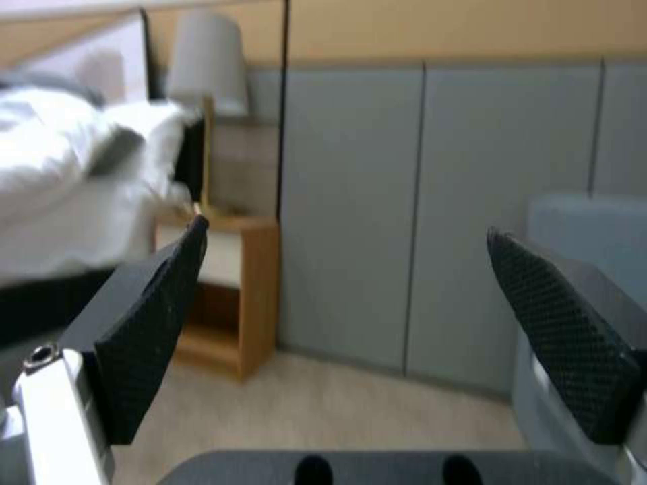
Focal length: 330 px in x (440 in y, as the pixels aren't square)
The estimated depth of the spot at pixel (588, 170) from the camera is 1.083 m.
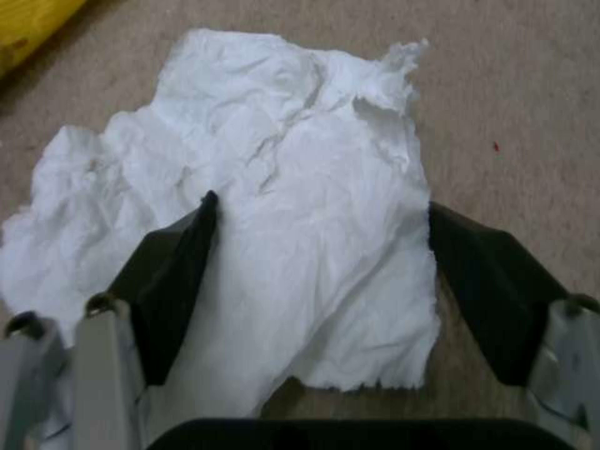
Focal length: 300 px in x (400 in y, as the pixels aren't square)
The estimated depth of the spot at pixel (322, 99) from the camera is 0.150 m.
